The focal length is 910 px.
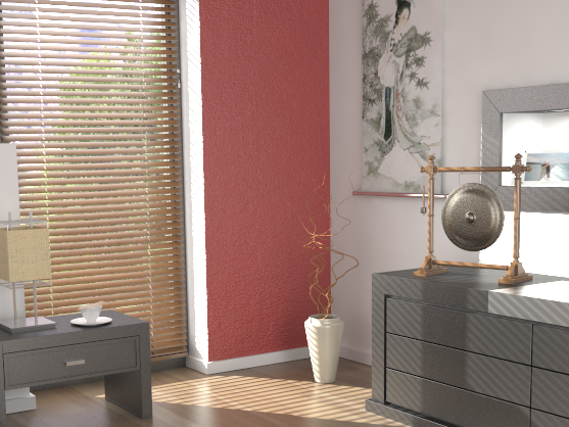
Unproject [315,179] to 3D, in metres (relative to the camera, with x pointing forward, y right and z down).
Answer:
(4.98, 0.16, -0.18)

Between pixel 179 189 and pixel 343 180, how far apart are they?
0.89m

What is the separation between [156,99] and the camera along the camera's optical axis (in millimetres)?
4618

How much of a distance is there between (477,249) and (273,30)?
5.66ft

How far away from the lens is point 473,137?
4177 millimetres

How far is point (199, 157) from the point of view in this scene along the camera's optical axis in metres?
4.60

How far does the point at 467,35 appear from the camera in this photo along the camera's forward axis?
418 cm

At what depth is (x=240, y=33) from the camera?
4.66 metres

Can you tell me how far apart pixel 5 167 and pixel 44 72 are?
59 cm

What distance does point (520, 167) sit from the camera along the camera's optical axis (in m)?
3.59

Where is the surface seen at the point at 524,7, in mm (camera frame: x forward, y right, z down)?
(3925, 982, -842)

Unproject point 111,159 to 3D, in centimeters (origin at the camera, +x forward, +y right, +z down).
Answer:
(447, -86, -27)

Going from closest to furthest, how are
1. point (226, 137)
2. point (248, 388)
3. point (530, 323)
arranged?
1. point (530, 323)
2. point (248, 388)
3. point (226, 137)

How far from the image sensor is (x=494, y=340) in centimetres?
337

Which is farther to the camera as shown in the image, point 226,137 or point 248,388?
point 226,137

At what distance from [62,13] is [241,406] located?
6.74 feet

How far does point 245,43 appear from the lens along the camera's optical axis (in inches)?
185

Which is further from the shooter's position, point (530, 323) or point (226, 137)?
point (226, 137)

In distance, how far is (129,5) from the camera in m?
4.51

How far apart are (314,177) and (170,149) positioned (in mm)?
818

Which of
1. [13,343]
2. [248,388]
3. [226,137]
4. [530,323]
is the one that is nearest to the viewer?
[530,323]

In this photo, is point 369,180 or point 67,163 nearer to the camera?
point 67,163

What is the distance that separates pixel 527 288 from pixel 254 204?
1730mm
